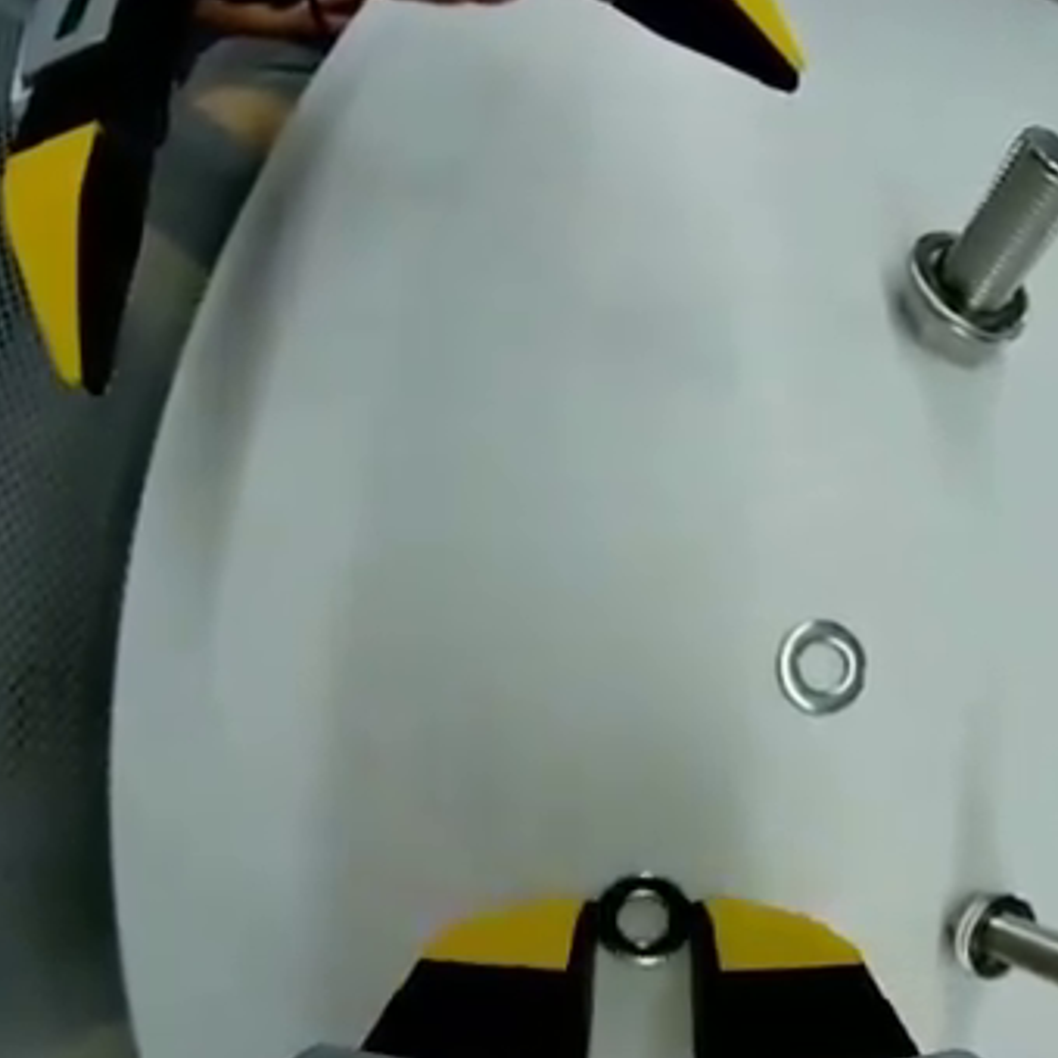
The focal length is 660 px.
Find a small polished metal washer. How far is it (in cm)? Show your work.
Location: (810, 639)
Endpoints: (821, 620), (821, 714)
Span in the image = 714 - 620 = 94 px
Real span ≈ 1.9 cm
Distance = focal length * real span / span in the image = 660 * 1.9 / 94 = 13.3 cm
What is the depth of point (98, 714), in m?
0.133
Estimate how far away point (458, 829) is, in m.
0.124
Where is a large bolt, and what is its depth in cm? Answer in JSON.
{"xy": [997, 935], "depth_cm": 10.7}
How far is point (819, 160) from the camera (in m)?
0.165
